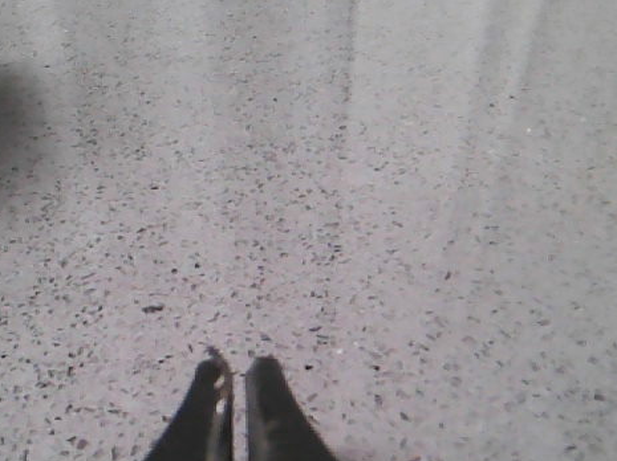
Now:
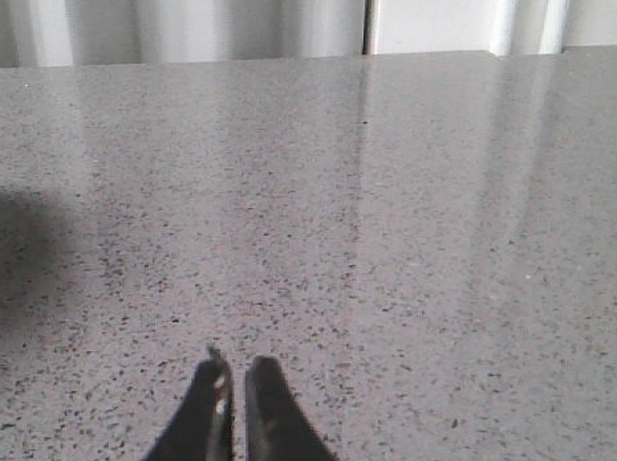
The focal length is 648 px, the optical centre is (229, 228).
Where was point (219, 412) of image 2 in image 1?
on the gripper
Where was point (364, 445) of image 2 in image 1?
[352, 300]
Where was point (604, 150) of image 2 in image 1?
[613, 1]
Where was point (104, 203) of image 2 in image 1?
[75, 73]
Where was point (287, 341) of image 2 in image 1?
[272, 203]
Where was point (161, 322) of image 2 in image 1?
[139, 190]
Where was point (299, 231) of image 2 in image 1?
[285, 94]
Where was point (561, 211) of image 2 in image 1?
[566, 63]
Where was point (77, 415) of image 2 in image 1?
[52, 282]
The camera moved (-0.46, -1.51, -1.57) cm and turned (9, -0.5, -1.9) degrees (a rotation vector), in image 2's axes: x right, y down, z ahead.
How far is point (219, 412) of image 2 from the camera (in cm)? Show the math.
Same point in image 1: it moves with the camera, so can't triangulate
Estimated depth ≈ 9.2 cm
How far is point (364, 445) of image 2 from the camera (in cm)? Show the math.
Same point in image 1: (352, 300)
Lens distortion: small
Corrected for the turn = (352, 300) rotated by (-9, 0.5, 1.9) degrees = (358, 410)
Parallax in y = 410 - 445 = -35 px
Pixels from centre = 410 - 228 = 182 px
Depth = (focal length · move down - pixels from centre · move ahead) / parallax = (648 · (-1.51) - 182 · (-1.57)) / (-35) = (-978.48 - (-285.74)) / (-35) = -692.74 / (-35) = 19.8 cm
